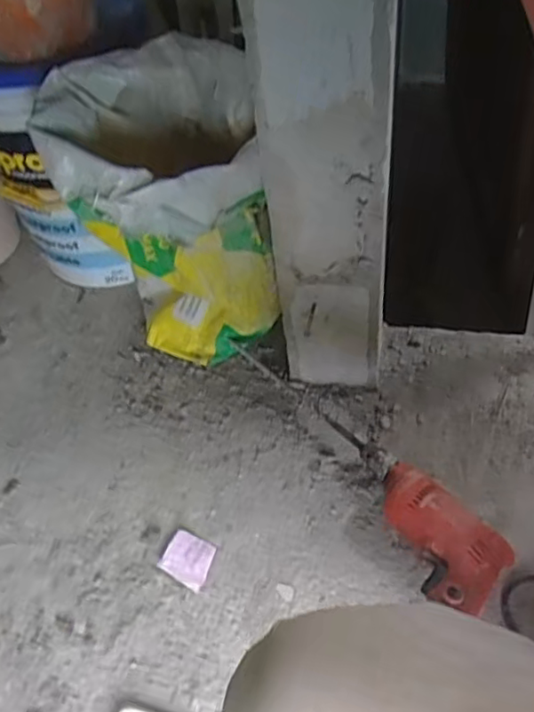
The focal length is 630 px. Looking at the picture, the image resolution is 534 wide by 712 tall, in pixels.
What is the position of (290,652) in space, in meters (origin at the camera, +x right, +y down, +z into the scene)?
(0.012, 0.150, 0.316)

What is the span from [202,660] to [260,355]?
423 millimetres

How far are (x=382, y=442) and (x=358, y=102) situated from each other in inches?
17.13

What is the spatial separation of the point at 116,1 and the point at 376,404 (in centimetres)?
68.0

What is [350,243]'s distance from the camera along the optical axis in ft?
2.220

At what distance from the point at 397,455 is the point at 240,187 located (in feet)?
1.275

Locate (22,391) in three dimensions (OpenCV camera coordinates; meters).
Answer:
(-0.363, 0.054, 0.958)

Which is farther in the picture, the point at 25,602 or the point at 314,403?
the point at 314,403

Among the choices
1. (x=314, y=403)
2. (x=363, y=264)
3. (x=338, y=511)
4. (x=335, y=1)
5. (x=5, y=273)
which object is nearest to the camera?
(x=335, y=1)

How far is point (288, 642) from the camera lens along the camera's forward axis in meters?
0.324

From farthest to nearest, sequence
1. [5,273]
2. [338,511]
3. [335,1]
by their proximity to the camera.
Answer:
[5,273]
[338,511]
[335,1]

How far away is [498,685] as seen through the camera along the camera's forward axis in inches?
12.50

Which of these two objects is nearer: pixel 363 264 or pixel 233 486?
pixel 363 264

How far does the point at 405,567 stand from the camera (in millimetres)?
734

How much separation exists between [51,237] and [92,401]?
0.907ft

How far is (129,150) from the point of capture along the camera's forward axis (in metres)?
0.905

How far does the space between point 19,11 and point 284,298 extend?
456 millimetres

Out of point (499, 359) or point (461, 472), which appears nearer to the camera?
point (461, 472)

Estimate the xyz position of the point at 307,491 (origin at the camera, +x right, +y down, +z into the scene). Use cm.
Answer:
(5.3, 17.5, 80.7)

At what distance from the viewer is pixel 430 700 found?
0.967 ft

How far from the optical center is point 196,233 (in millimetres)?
760

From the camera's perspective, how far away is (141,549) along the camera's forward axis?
78.5 centimetres

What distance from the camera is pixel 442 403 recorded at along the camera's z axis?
858mm
